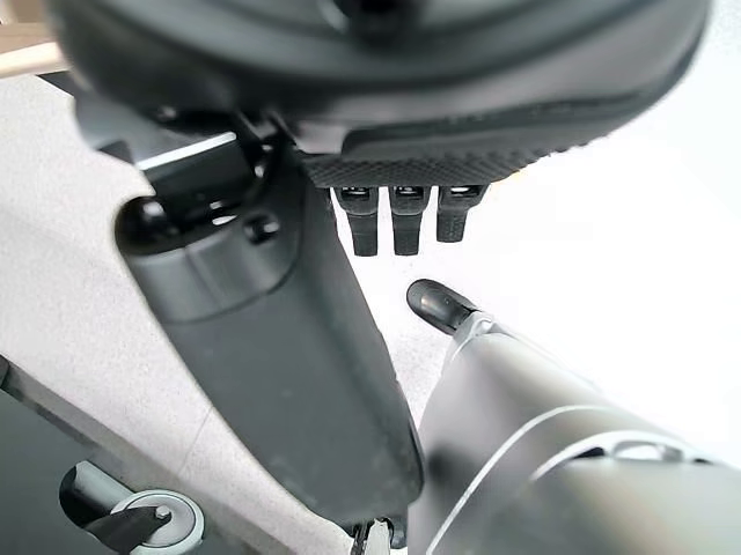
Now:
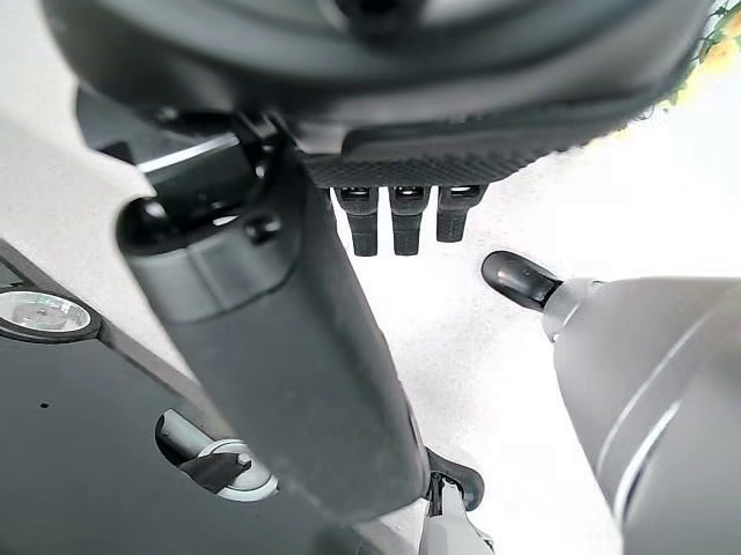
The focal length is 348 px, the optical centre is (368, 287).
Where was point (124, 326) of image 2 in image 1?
[34, 372]
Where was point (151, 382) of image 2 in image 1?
[62, 432]
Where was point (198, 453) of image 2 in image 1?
[111, 509]
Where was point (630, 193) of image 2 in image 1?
[531, 230]
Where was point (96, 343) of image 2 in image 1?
[2, 394]
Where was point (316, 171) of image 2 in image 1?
on the gripper
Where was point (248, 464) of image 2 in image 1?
[167, 517]
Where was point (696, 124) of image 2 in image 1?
[586, 166]
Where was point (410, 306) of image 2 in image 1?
hidden
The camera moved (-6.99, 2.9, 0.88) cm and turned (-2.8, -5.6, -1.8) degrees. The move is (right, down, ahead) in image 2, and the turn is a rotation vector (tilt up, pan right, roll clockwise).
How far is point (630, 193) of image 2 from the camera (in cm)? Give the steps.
Same point in image 1: (531, 230)
Lens distortion: small
Corrected for the turn = (531, 230) rotated by (2.8, 5.6, 1.8) degrees = (579, 215)
Disparity in x = 579 − 630 = -51 px
Pixels from centre = 579 − 368 = 211 px
Depth = (focal length × move right − pixels from centre × move ahead) / disparity = (348 × (-6.99) − 211 × 0.88) / (-51) = (-2432.52 − 185.68) / (-51) = -2618.2 / (-51) = 51.3 cm
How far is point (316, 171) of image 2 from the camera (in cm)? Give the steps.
Same point in image 1: it moves with the camera, so can't triangulate
Depth by eye ≈ 7.5 cm
